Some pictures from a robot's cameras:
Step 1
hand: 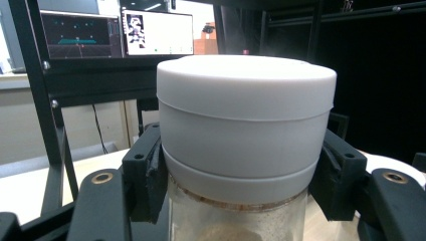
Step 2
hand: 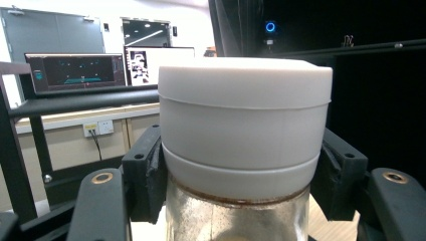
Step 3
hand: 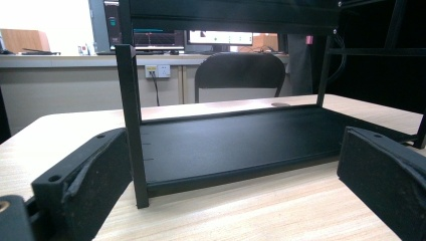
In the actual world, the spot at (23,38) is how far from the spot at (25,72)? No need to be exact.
I get 227 centimeters.
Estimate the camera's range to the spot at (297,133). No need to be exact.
Maybe 34 centimeters.
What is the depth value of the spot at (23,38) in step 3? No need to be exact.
Roughly 287 centimeters from the viewpoint.
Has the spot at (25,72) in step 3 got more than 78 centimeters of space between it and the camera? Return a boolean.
True
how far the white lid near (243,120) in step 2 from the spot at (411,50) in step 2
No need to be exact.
That's roughly 121 centimeters.
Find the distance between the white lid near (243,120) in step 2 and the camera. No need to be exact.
Somewhere near 6 centimeters.
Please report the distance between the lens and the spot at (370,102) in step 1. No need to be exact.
The depth is 111 centimeters.
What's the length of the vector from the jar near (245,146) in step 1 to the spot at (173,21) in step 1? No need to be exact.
They're about 204 centimeters apart.
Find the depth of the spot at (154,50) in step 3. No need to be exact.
Maybe 184 centimeters.
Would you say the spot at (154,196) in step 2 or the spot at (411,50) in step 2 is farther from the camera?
The spot at (411,50) in step 2 is the more distant one.
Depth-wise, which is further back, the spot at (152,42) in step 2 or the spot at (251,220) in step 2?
the spot at (152,42) in step 2
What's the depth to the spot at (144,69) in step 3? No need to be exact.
I'd say 151 centimeters.
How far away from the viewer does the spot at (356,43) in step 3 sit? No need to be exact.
That's 136 centimeters.
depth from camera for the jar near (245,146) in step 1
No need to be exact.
Somewhere near 6 centimeters.
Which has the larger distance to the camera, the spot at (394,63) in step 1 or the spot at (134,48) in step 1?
My answer is the spot at (134,48) in step 1.
